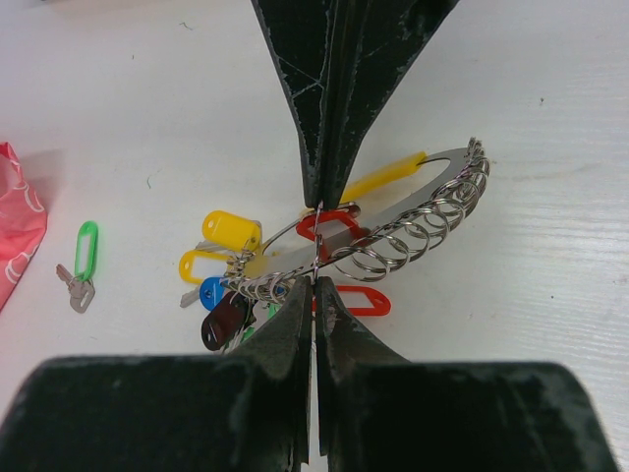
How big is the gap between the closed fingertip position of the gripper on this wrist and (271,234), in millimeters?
100

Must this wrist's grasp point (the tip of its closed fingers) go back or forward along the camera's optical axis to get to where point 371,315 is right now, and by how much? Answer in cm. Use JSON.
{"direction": "forward", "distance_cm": 5.8}

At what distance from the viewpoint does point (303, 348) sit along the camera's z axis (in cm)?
8.2

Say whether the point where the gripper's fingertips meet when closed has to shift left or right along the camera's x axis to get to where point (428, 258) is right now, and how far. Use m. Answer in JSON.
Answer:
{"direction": "right", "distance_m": 0.060}

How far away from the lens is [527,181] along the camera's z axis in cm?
19.3

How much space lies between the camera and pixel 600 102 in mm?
188

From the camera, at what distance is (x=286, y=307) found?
109mm

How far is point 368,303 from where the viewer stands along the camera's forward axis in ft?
0.684

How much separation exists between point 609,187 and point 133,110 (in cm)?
33.4

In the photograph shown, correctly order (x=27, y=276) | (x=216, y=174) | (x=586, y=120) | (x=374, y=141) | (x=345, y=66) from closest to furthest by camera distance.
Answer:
1. (x=345, y=66)
2. (x=586, y=120)
3. (x=374, y=141)
4. (x=216, y=174)
5. (x=27, y=276)

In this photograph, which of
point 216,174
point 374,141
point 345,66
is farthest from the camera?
point 216,174

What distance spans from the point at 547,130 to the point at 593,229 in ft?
0.180

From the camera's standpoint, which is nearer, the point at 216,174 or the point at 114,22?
the point at 216,174

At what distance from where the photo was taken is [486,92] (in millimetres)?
210

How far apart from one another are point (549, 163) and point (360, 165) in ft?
0.326

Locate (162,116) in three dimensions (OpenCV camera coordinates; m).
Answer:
(-0.125, -0.094, 0.303)

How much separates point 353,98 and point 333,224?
6.1 centimetres

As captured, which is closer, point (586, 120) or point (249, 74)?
point (586, 120)

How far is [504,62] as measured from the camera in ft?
0.688

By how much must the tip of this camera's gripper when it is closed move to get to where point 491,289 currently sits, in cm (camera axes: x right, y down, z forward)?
(8.7, 0.8, 4.0)

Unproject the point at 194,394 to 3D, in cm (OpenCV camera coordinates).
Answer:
(-1.0, 1.3, 3.1)

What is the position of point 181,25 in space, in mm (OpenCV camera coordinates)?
(-116, -175, 317)

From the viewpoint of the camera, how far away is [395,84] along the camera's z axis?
9.1 centimetres

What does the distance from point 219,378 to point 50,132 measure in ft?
1.375

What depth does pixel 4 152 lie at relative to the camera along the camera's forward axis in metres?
0.293

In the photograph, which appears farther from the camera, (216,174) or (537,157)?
(216,174)

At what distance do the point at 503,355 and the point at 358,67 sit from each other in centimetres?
15.6
